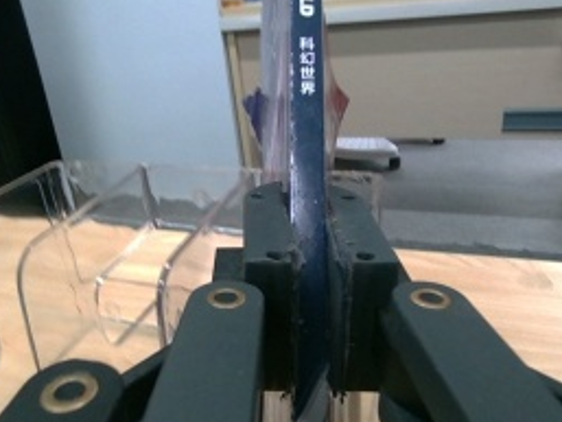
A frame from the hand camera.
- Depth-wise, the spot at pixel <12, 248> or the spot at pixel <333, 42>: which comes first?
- The spot at pixel <12, 248>.
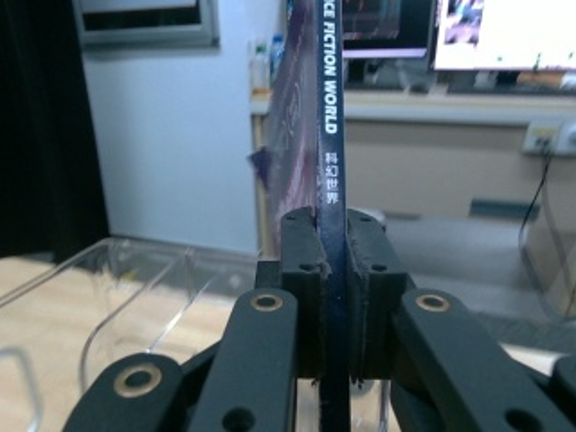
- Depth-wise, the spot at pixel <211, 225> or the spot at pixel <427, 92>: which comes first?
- The spot at pixel <427, 92>.
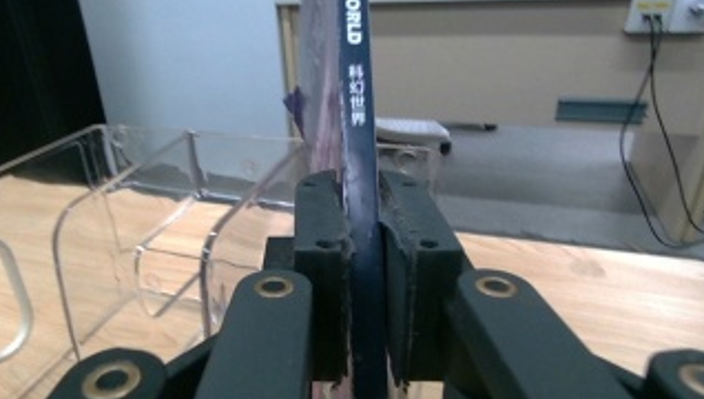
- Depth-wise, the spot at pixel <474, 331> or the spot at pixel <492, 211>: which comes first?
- The spot at pixel <474, 331>.
